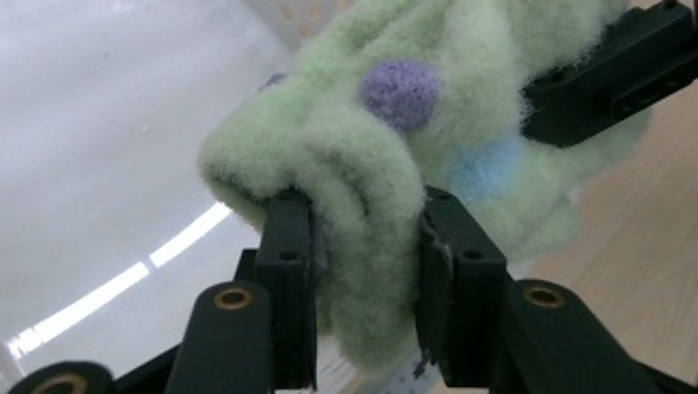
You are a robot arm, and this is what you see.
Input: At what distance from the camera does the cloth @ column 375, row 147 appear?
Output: 3.3 inches
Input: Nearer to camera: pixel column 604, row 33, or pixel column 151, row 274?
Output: pixel column 604, row 33
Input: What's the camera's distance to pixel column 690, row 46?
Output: 4.3 inches
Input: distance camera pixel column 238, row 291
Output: 2.7 inches
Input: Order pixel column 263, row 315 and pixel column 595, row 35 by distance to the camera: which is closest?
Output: pixel column 263, row 315
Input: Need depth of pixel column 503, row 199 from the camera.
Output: 3.9 inches
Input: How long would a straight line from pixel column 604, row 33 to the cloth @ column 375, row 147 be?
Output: 2.3 inches
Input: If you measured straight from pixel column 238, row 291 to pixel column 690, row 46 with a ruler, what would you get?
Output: 4.5 inches
